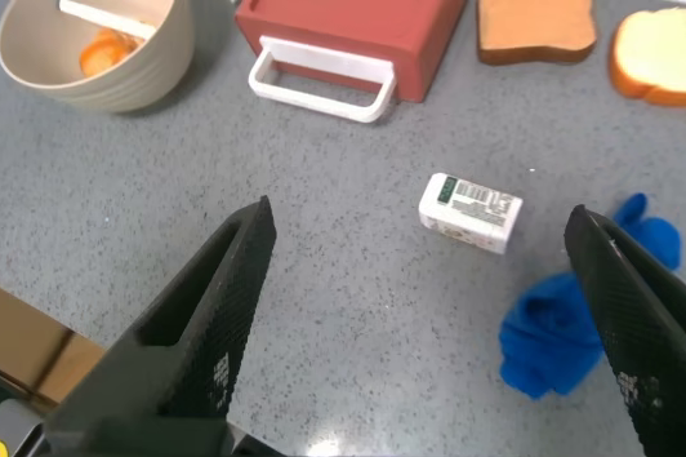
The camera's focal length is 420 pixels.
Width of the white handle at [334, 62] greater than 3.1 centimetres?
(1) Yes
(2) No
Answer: 1
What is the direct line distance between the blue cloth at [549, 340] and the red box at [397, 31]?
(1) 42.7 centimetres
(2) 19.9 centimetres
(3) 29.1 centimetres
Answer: 3
